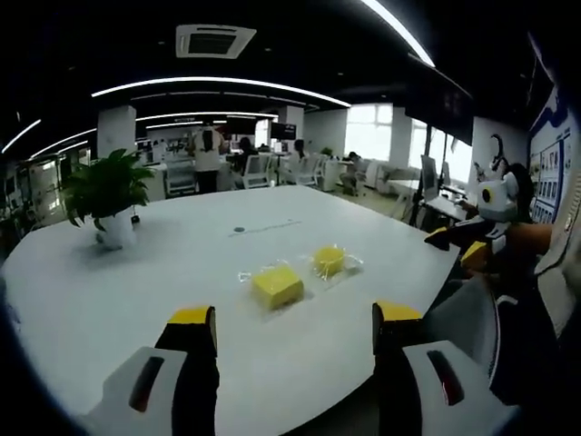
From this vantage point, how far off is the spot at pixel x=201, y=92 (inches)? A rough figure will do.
The camera sees the spot at pixel x=201, y=92 at a depth of 158 in.
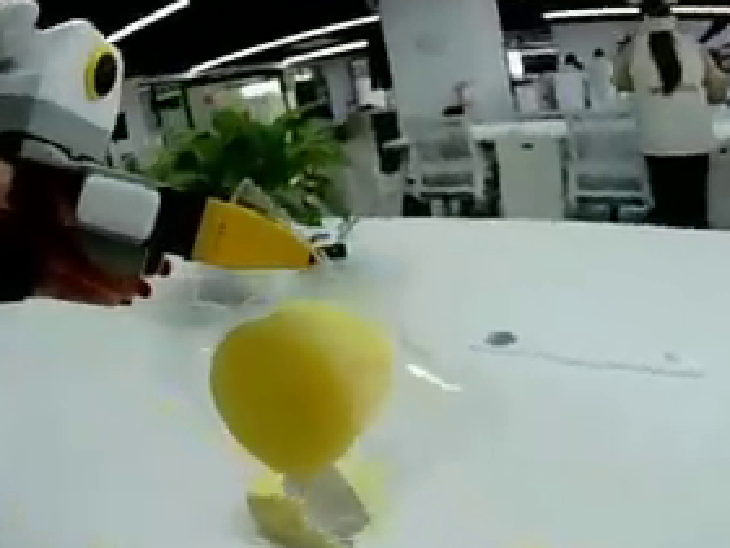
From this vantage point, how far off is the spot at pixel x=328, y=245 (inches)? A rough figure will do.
The camera sees the spot at pixel x=328, y=245 at a depth of 44 in.
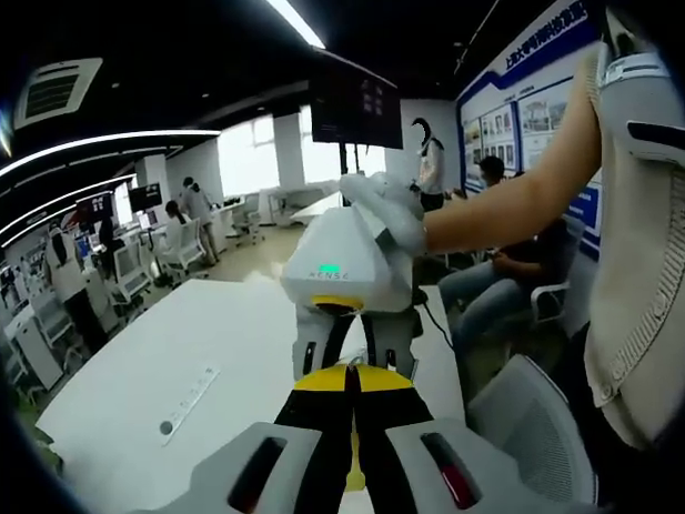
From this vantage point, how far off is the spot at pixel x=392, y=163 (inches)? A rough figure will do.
The camera sees the spot at pixel x=392, y=163 at a depth of 170 in.
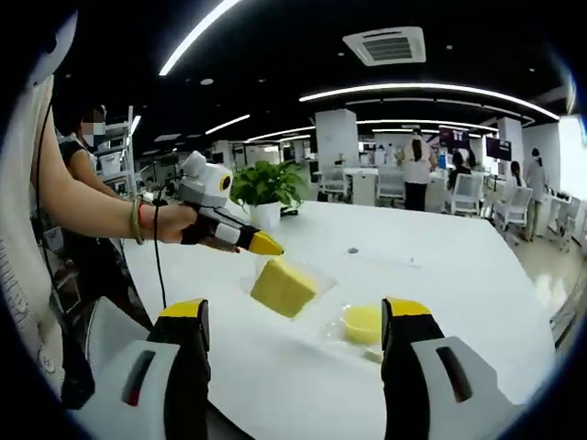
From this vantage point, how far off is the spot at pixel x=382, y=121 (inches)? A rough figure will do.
The camera sees the spot at pixel x=382, y=121 at a depth of 198 in.
